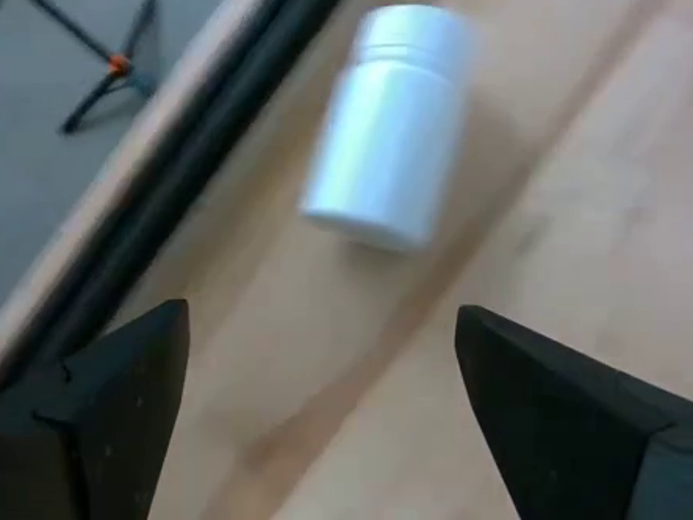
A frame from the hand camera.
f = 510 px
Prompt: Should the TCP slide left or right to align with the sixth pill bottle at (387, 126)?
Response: right

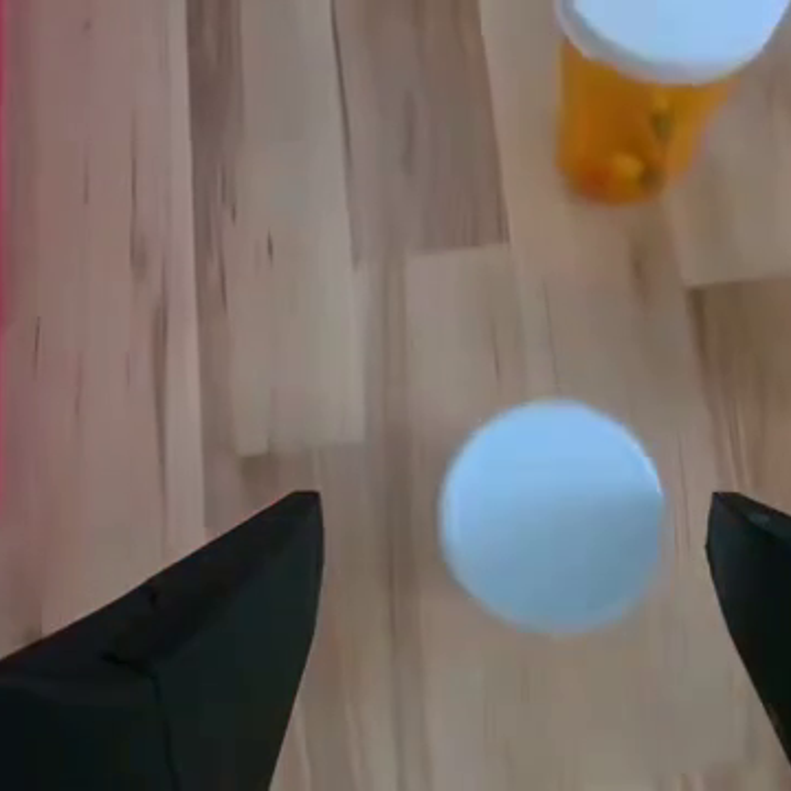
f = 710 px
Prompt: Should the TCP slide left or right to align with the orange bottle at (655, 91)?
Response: right

